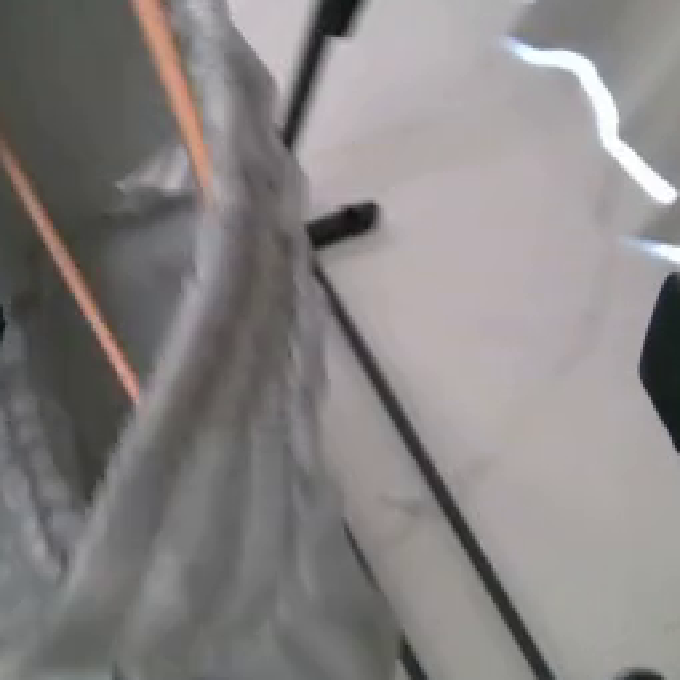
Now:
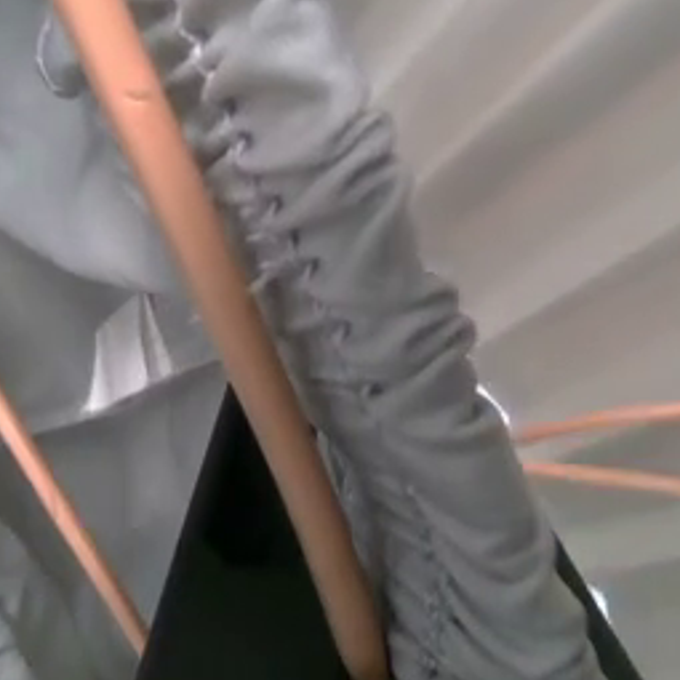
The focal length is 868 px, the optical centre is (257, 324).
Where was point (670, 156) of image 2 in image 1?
out of view
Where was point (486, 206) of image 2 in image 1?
out of view
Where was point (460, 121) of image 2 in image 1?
out of view
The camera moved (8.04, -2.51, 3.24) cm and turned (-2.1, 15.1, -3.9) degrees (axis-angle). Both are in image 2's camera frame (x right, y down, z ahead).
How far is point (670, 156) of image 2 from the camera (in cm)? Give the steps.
Match in image 1: out of view, so can't triangulate
Estimated depth ≈ 100.6 cm
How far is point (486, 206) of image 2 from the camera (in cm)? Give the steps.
Match in image 1: out of view, so can't triangulate
Estimated depth ≈ 126.5 cm
